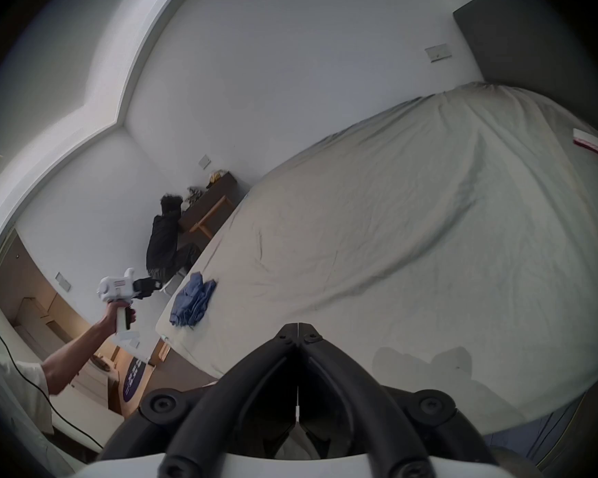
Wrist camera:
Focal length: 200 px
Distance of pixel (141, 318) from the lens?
151.9 centimeters, roughly.
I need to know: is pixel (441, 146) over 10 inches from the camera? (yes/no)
Yes
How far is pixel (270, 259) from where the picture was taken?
Close to 56.6 centimeters.
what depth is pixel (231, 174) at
Roughly 179.5 centimeters from the viewpoint.
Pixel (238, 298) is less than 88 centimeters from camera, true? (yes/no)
Yes
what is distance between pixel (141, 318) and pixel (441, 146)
It comes to 262.8 centimeters.
